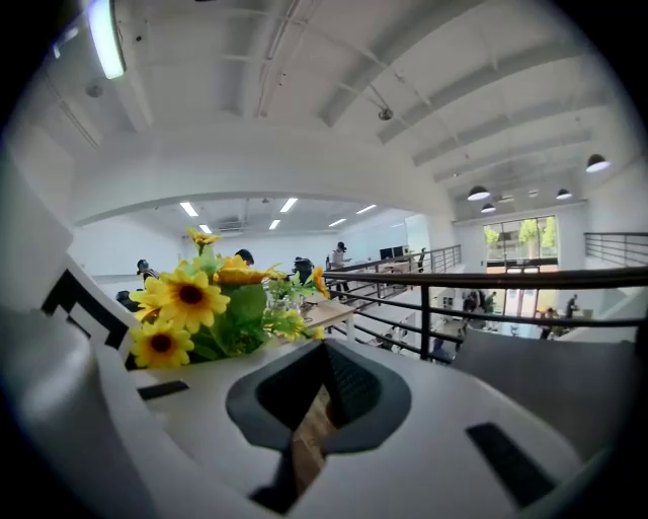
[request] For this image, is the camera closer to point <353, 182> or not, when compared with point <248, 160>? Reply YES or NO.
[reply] NO
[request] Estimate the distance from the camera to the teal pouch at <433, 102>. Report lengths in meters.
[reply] no teal pouch visible
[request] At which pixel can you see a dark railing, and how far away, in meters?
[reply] <456, 279>, 0.69 m
